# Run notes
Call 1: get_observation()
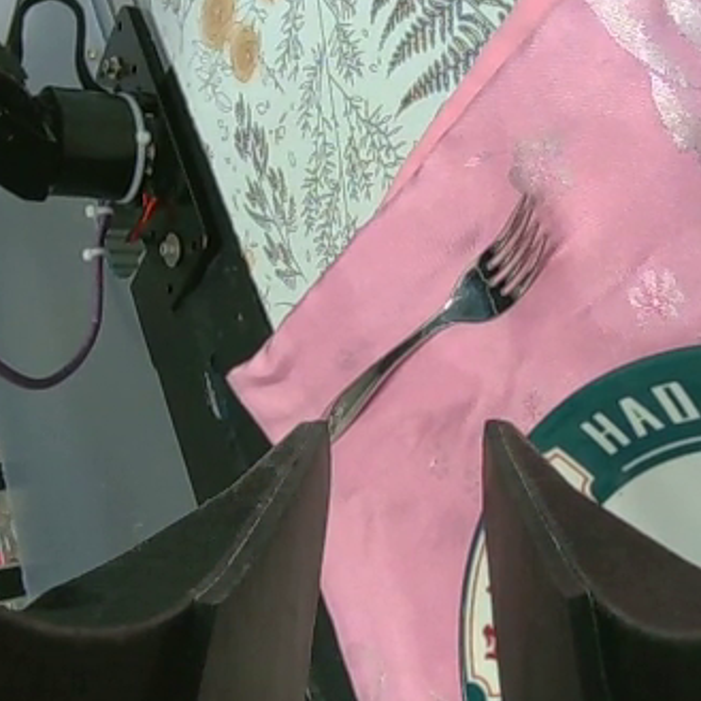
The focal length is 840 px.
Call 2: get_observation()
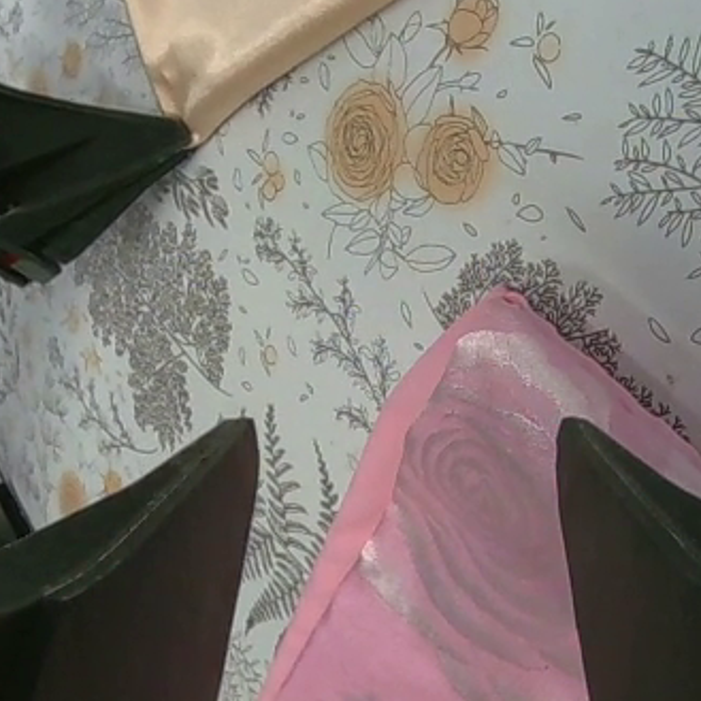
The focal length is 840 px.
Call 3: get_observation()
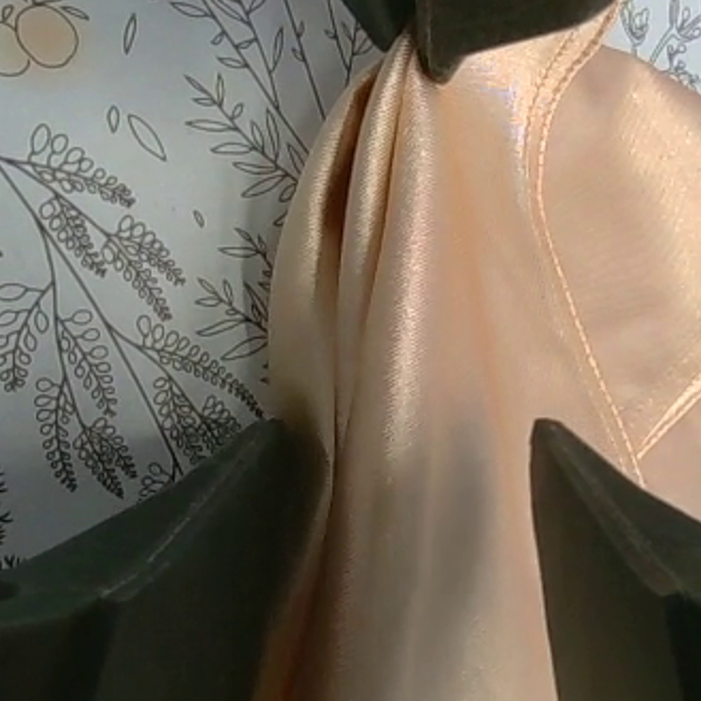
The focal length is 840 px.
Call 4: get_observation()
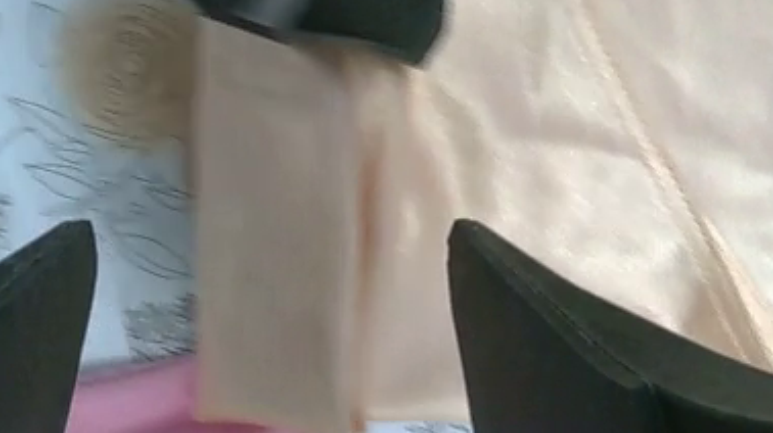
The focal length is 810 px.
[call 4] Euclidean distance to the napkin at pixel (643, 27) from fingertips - 12.9 cm.
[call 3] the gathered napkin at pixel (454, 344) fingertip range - 2.0 cm.
